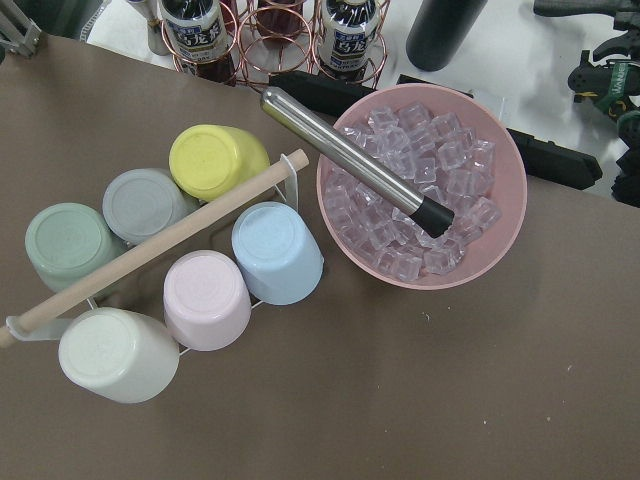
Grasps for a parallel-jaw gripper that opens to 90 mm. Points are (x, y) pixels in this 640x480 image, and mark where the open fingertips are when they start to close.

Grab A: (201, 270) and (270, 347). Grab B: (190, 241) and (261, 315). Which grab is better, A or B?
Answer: B

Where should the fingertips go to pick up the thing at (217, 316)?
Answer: [[162, 260], [233, 347]]

